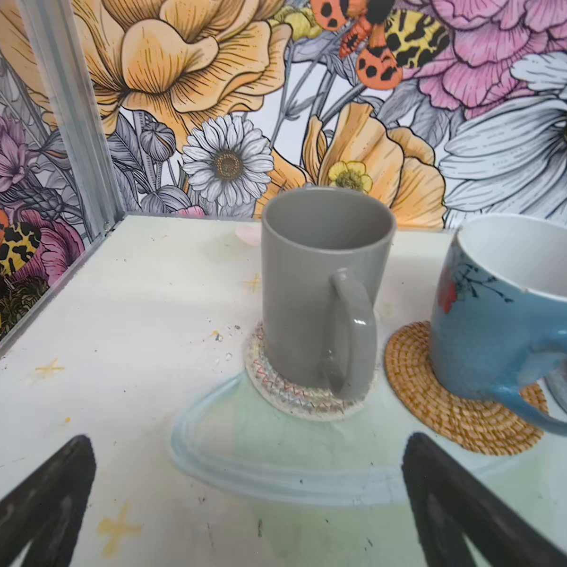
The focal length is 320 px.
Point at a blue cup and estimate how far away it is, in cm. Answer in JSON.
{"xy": [520, 313], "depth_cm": 16.6}
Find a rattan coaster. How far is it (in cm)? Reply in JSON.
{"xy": [456, 416], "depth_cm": 21.9}
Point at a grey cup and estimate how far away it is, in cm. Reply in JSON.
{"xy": [323, 284], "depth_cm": 17.5}
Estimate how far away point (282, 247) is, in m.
0.176
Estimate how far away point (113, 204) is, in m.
0.486
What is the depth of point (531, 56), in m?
0.332
